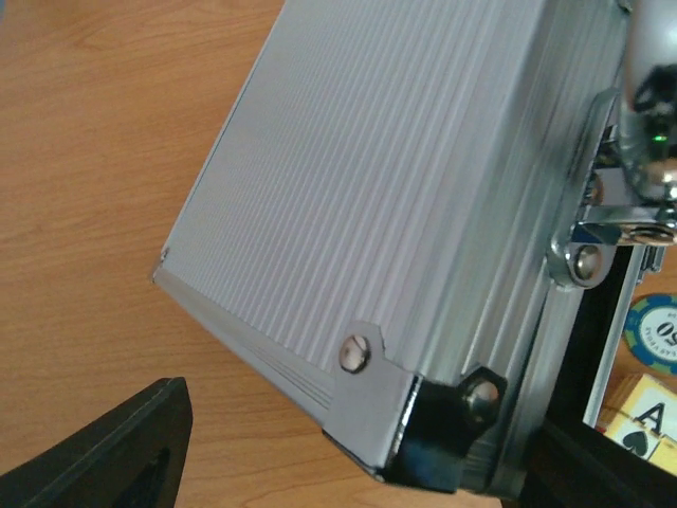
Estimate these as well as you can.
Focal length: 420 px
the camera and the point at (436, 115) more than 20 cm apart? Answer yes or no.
no
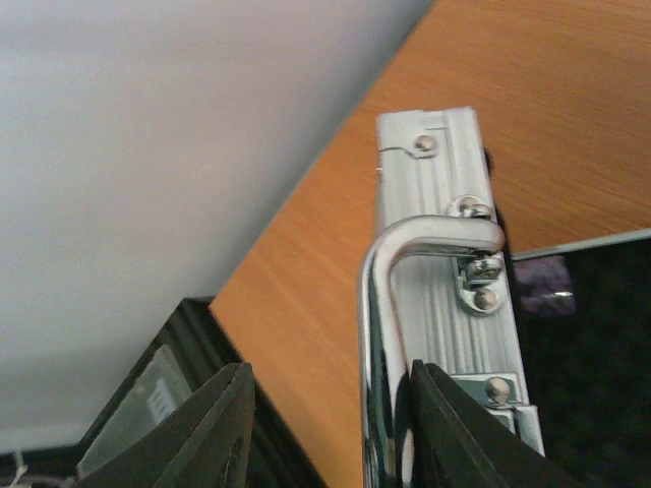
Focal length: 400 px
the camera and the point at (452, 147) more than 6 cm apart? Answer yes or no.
yes
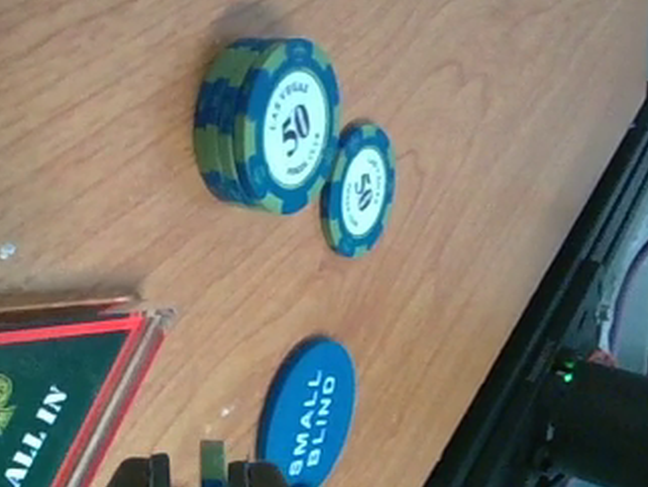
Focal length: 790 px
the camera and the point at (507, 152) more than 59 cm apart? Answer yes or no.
no
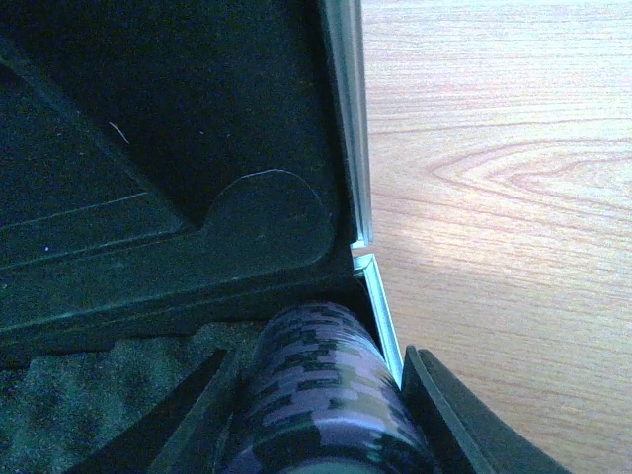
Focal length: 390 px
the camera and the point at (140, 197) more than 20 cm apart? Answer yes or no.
no
